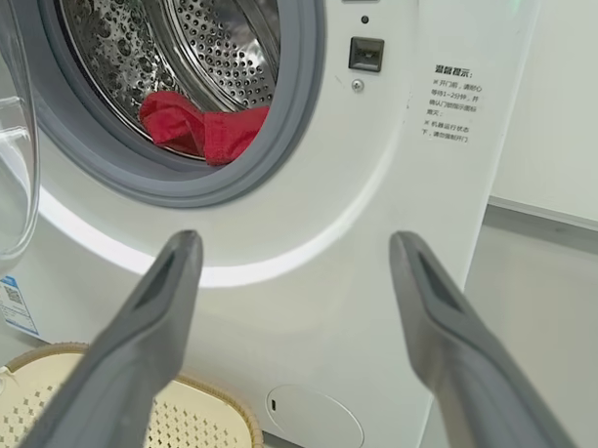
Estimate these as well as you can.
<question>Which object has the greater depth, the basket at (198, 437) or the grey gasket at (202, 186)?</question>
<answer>the basket</answer>
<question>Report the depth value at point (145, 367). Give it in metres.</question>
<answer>0.071 metres</answer>
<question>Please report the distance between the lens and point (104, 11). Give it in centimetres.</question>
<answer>58.4 centimetres</answer>
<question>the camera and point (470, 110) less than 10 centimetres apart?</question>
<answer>no</answer>
